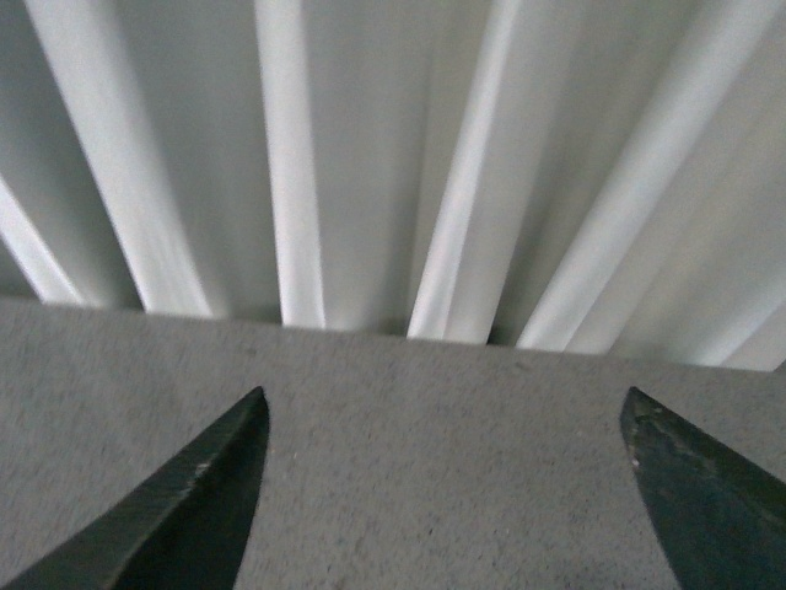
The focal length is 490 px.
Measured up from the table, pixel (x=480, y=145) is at 242 millimetres.
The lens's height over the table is 381 millimetres.
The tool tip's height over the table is 298 millimetres.
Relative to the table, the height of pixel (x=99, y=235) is 88 millimetres.
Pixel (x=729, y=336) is 51 millimetres above the table.
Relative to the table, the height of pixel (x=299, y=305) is 37 millimetres.
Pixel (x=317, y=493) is 0 millimetres above the table.
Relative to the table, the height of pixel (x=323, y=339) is 0 millimetres.
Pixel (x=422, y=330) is 20 millimetres above the table.
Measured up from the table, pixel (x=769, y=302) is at 104 millimetres.
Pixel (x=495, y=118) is 263 millimetres above the table.
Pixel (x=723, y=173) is 224 millimetres above the table.
